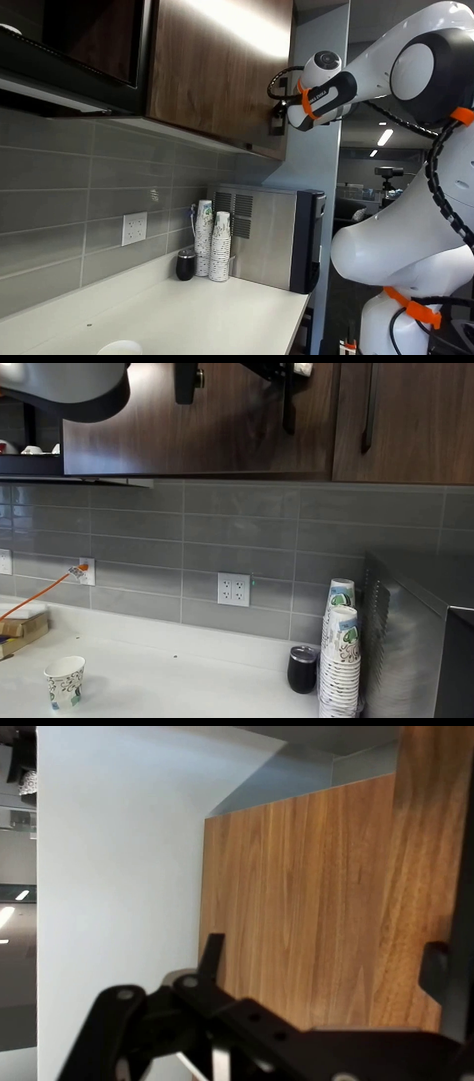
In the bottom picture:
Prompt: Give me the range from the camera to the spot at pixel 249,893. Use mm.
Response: roughly 594 millimetres

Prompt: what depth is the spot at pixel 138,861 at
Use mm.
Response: roughly 746 millimetres

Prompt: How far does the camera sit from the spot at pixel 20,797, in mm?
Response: roughly 5627 millimetres

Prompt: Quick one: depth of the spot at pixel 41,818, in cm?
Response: roughly 67.3 centimetres

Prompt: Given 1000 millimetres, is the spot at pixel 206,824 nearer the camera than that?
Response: yes

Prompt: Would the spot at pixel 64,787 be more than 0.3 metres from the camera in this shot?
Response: yes

